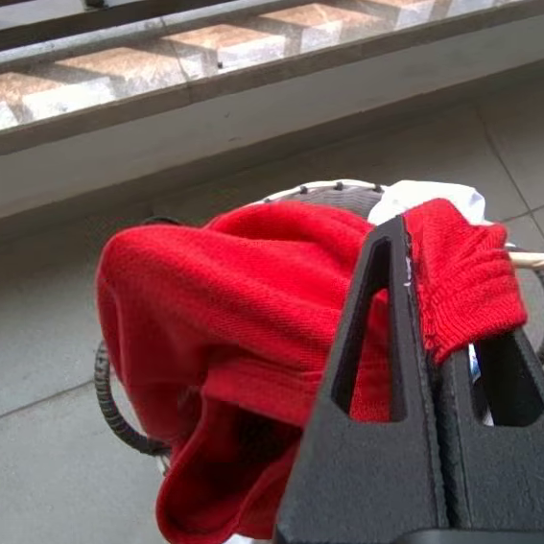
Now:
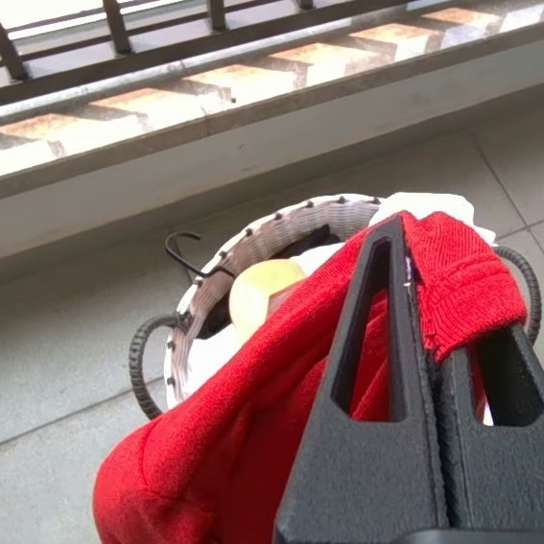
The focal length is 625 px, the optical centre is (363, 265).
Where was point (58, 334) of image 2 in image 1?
[20, 315]
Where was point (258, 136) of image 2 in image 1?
[245, 104]
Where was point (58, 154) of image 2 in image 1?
[19, 120]
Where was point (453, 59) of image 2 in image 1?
[462, 28]
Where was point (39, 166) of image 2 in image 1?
out of view
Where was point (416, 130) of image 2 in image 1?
[417, 101]
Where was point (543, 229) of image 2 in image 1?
out of view
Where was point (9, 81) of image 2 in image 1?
out of view
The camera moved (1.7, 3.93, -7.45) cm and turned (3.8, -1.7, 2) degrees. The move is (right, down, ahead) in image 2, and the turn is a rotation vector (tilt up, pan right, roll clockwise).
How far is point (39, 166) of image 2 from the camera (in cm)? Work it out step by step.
Match in image 1: out of view, so can't triangulate
Estimated depth: about 83.1 cm
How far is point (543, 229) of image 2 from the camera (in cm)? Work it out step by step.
Match in image 1: out of view, so can't triangulate
Estimated depth: about 119.3 cm
